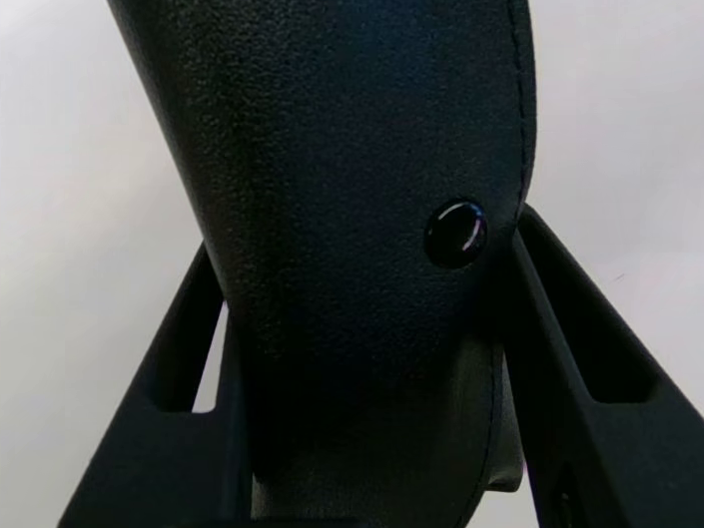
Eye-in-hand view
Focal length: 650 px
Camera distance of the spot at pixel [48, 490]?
22.8 cm

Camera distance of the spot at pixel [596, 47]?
21.7 cm

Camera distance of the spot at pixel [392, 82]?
7.7 cm

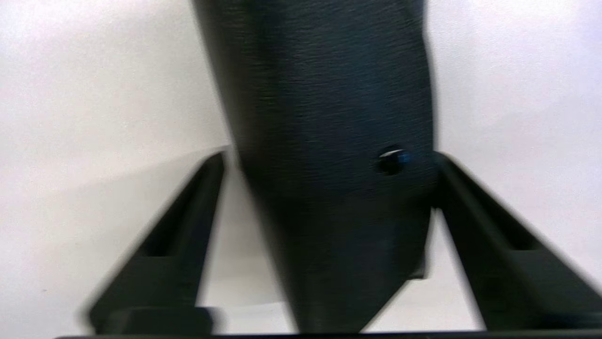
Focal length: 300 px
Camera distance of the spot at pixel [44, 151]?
13.0 cm

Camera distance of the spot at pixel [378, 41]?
7.6 cm

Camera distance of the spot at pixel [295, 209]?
9.2 cm

